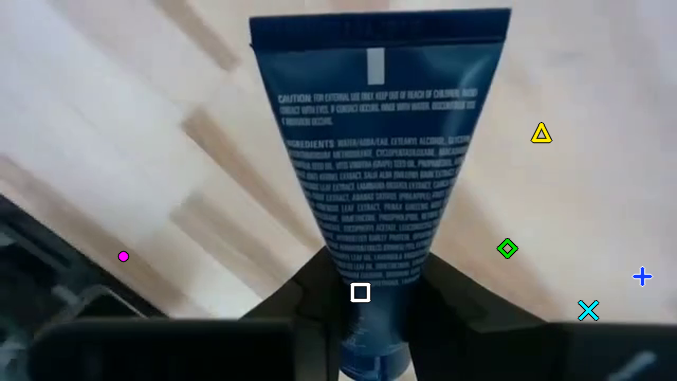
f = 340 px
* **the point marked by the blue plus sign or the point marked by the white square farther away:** point marked by the blue plus sign
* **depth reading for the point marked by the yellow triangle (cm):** 15.4
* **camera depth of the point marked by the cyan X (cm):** 19.2
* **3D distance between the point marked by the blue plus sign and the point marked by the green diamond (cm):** 7.6
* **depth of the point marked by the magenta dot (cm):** 19.1
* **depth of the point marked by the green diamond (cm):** 17.8
